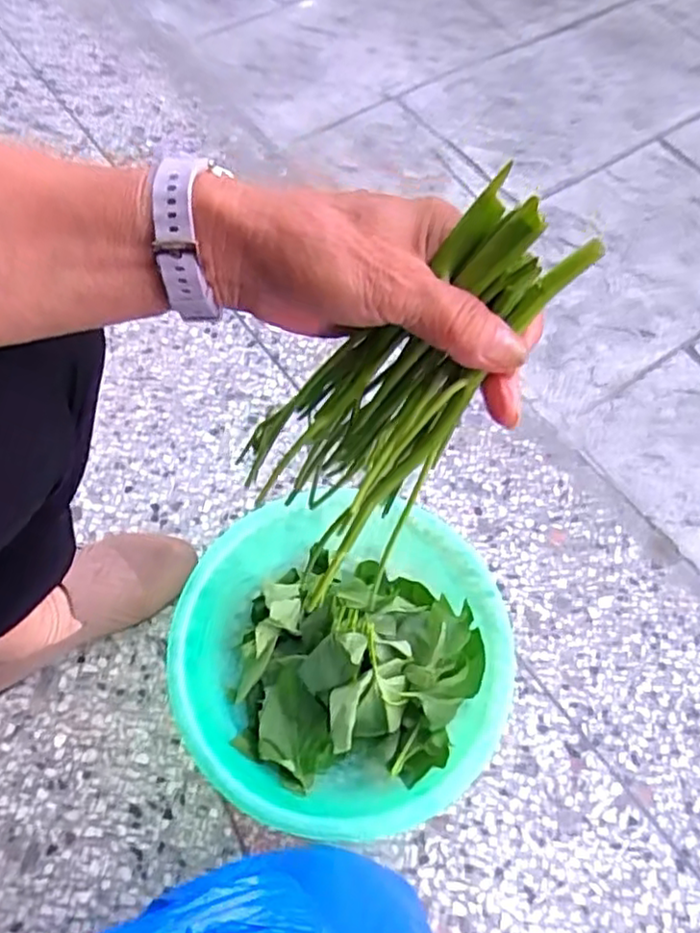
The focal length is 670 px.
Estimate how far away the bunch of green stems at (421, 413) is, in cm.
31.6
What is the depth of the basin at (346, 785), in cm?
62.7
